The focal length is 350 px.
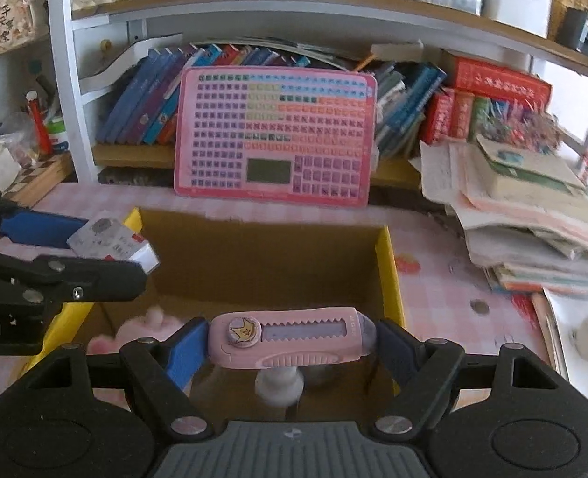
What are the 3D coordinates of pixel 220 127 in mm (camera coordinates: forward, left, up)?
(527, 118, 178)

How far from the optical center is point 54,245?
159mm

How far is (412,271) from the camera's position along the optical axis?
0.432 m

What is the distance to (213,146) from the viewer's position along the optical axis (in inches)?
21.03

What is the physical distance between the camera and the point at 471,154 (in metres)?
0.507

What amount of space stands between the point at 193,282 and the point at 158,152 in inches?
14.01

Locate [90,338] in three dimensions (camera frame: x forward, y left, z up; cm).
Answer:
(23.4, 16.1, -7.8)

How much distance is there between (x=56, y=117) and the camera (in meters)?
0.611

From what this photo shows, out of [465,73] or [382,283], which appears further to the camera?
[465,73]

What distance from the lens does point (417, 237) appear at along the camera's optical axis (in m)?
0.494

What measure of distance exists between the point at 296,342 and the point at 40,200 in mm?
646

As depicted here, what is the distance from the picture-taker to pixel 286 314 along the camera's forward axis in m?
0.142

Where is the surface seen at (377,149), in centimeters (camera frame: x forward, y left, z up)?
(54.6, -13.6, 14.7)

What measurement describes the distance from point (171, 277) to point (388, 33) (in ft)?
1.984

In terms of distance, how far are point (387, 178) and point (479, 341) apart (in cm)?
30.9

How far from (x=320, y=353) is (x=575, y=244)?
1.372ft

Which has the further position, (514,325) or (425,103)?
(425,103)

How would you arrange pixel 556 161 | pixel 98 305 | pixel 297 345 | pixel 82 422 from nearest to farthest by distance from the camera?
pixel 82 422 < pixel 297 345 < pixel 98 305 < pixel 556 161

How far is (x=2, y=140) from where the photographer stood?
19.36 inches

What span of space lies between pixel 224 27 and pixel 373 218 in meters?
0.503

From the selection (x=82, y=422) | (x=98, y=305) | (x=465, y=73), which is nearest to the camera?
(x=82, y=422)

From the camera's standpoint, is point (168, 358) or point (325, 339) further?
point (325, 339)

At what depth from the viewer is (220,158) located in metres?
0.539
